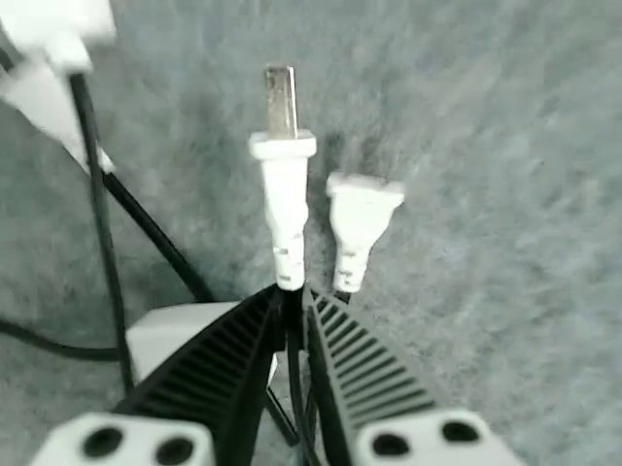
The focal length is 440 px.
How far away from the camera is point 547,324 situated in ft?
0.488

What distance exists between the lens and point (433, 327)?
0.512ft

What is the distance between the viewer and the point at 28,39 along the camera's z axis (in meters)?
0.134

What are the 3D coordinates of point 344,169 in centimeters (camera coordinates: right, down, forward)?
(1.1, -2.2, 14.5)

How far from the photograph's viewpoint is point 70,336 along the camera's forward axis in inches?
7.32

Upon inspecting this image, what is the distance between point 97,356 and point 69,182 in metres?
0.068

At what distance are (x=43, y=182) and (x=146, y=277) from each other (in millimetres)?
52

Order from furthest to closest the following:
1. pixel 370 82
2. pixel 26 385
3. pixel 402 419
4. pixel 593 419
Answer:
pixel 26 385
pixel 593 419
pixel 370 82
pixel 402 419

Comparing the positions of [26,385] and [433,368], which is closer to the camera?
[433,368]

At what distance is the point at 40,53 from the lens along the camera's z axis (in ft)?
0.461

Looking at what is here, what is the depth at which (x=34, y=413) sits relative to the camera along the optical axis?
0.666 feet

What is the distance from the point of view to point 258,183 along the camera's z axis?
0.152m

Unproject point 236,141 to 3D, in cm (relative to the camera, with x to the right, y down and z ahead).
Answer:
(-2.5, -3.2, 14.9)

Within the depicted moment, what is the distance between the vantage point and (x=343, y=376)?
0.296ft

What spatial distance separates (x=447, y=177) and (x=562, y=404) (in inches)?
3.63

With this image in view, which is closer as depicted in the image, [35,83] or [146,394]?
[146,394]

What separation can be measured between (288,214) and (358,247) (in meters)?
0.038

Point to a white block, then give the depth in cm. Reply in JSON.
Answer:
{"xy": [170, 335], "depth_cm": 15.0}
